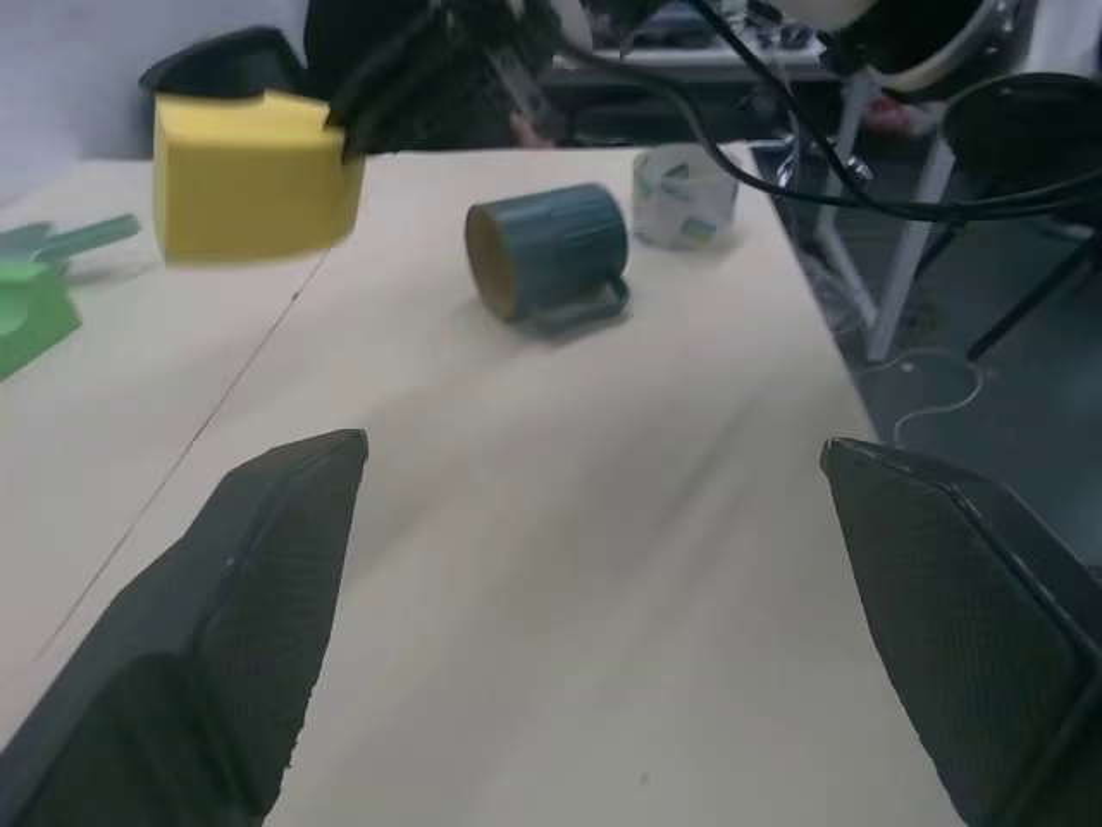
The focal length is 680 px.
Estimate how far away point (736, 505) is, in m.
0.347
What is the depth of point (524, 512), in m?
0.349
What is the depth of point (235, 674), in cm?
6.3
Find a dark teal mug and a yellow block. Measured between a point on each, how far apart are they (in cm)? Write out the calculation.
Dark teal mug: at (544, 250), depth ≈ 44.9 cm
Yellow block: at (231, 180), depth ≈ 26.5 cm
Offset across the image ≈ 12.4 cm
Depth offset = 44.9 - 26.5 = 18.4 cm
Straight-line distance = √(offset across the image² + depth offset²) = √(12.4² + 18.4²) = 22.2 cm
